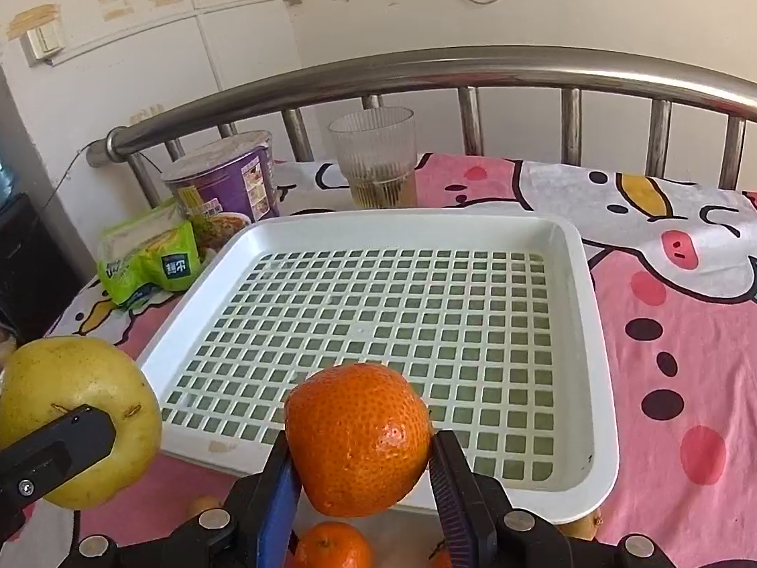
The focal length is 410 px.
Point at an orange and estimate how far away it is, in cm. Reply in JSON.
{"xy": [359, 428], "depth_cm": 10.0}
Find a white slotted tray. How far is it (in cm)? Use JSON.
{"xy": [482, 309], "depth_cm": 28.3}
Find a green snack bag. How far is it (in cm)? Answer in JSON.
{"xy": [147, 255], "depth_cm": 37.0}
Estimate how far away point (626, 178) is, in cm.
40.1
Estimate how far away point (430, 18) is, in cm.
116.8
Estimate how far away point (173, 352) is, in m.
0.305
